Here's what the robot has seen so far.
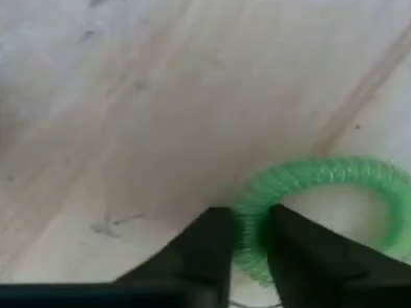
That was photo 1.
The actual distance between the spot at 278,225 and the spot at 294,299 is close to 1.8cm.
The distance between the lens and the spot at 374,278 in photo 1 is 5.6cm.
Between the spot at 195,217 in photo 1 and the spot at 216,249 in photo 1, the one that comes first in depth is the spot at 216,249 in photo 1.
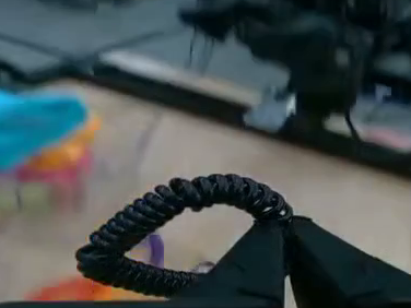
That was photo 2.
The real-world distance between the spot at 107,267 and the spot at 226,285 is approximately 4.6cm.
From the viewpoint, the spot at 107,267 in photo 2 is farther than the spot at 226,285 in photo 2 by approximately 3.5cm.
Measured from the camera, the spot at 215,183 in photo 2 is 9.5cm away.
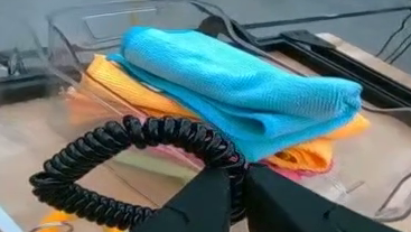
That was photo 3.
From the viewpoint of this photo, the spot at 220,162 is 9.9cm away.
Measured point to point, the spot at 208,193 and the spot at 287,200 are 1.7cm apart.
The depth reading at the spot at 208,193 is 8.0cm.
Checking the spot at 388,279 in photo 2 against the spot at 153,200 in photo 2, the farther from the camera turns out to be the spot at 153,200 in photo 2.
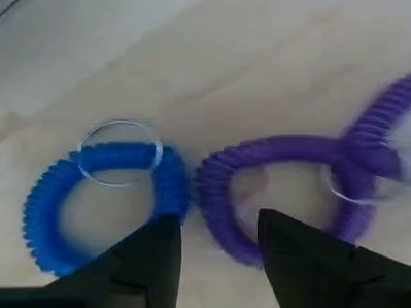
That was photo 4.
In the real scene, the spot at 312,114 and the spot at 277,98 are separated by 1.4cm, point to point.
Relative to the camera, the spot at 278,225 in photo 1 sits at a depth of 8.5cm.
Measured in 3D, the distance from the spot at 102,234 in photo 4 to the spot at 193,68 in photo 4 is 7.1cm.
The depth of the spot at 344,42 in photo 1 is 9.1cm.
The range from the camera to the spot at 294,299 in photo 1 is 7.4cm.
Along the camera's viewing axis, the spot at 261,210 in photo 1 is 9.6cm out.
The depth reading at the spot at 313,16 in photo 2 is 30.7cm.
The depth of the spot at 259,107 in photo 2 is 49.0cm.
